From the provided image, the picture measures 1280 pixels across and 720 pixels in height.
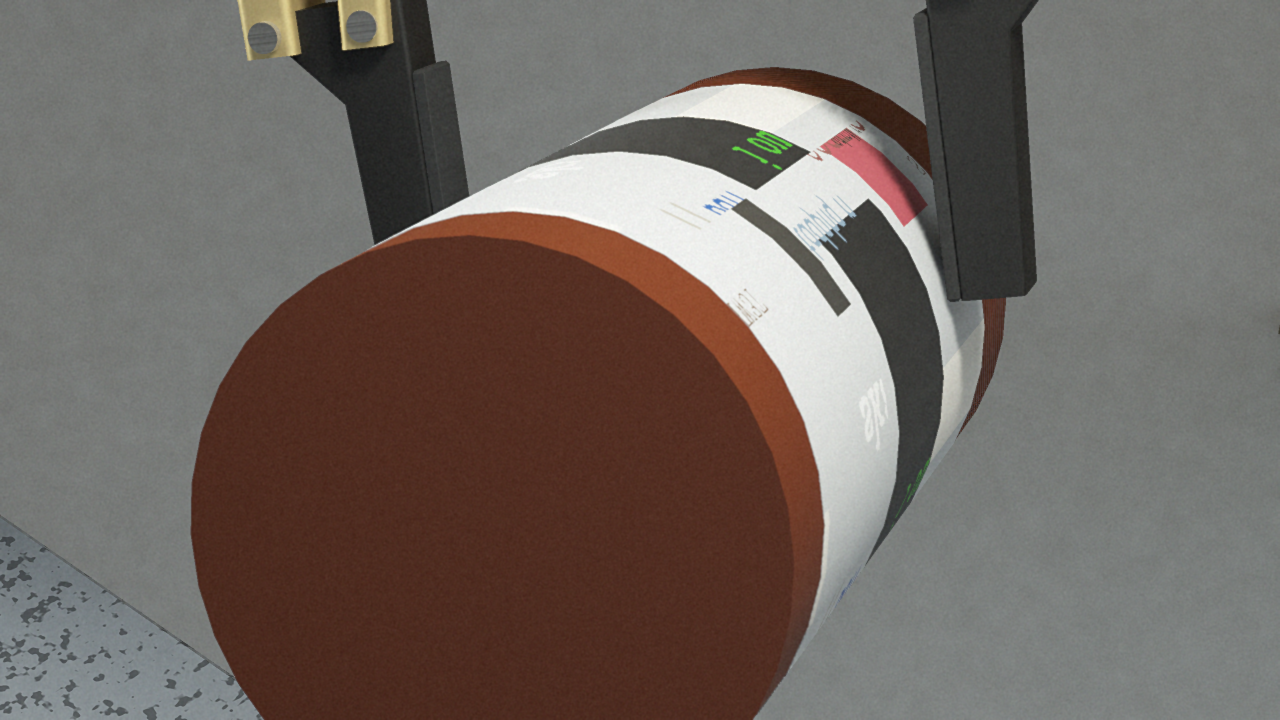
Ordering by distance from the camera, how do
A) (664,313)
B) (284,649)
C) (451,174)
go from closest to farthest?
(664,313) < (284,649) < (451,174)

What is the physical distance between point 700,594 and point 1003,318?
14.1 cm

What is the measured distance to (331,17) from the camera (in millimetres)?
431

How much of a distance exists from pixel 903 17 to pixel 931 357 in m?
2.133

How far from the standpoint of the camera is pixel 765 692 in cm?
33.1

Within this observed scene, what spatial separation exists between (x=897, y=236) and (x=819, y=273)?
40 millimetres

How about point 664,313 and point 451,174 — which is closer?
point 664,313

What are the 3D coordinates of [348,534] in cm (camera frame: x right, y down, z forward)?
(-3.2, 1.9, 34.1)

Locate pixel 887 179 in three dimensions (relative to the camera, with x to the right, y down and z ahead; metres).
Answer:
(0.034, -0.025, 0.421)

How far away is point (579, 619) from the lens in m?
0.335

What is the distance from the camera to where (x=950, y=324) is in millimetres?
417

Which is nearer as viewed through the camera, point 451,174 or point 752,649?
point 752,649

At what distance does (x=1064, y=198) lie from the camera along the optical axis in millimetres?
2326

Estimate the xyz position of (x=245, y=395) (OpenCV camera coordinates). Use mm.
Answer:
(-44, 4, 340)

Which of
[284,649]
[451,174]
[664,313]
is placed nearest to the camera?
[664,313]

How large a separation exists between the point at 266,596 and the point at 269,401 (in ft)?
0.074

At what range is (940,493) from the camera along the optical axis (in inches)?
81.70

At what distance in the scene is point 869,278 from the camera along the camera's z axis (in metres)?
0.386

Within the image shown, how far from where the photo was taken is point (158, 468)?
209.0 centimetres

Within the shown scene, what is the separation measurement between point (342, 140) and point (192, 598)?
1.658 feet

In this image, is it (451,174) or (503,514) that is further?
(451,174)

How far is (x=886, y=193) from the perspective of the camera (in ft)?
1.365

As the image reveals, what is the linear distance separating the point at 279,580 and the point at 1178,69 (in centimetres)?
217.9
